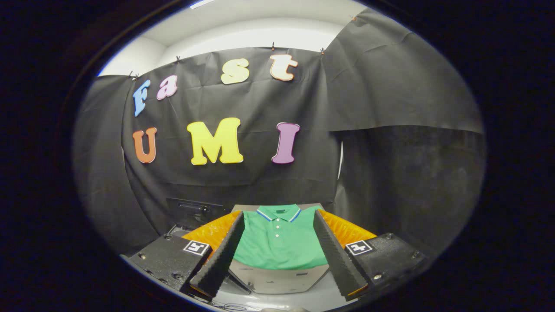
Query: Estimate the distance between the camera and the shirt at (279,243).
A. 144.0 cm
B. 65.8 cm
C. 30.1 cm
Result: C
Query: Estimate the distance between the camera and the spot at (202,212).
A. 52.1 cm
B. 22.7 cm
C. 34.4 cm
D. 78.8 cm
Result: A
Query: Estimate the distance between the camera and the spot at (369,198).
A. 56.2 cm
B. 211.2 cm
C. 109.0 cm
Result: A
